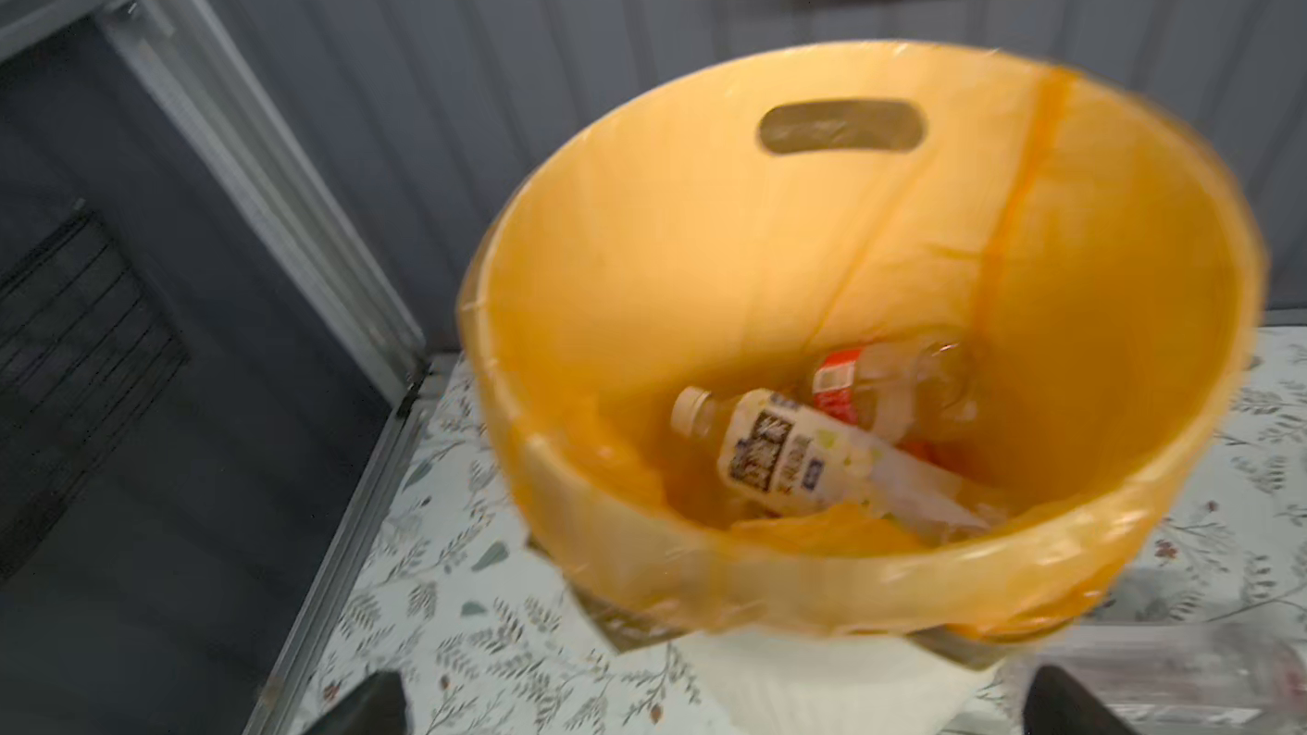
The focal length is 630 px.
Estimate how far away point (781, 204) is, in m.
0.367
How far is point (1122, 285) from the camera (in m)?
0.255
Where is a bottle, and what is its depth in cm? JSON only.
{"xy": [898, 389], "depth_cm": 38.0}
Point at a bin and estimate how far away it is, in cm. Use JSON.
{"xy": [824, 196], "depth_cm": 36.4}
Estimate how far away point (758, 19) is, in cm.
42.0
